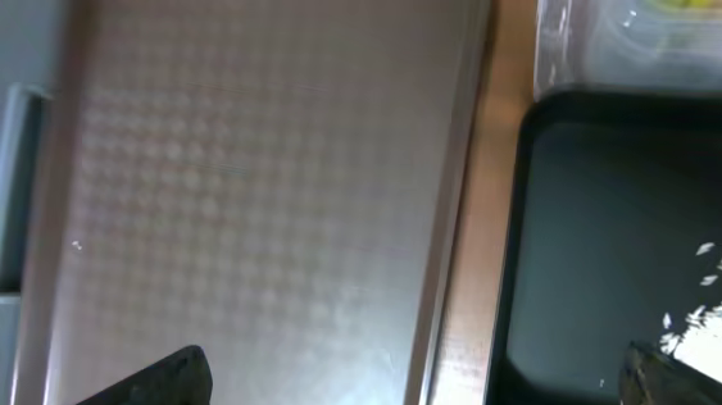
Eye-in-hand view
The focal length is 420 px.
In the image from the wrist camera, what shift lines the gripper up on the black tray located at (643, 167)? 5.1 in to the right, then 0.3 in up.
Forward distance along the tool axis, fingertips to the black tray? 6.0 in.
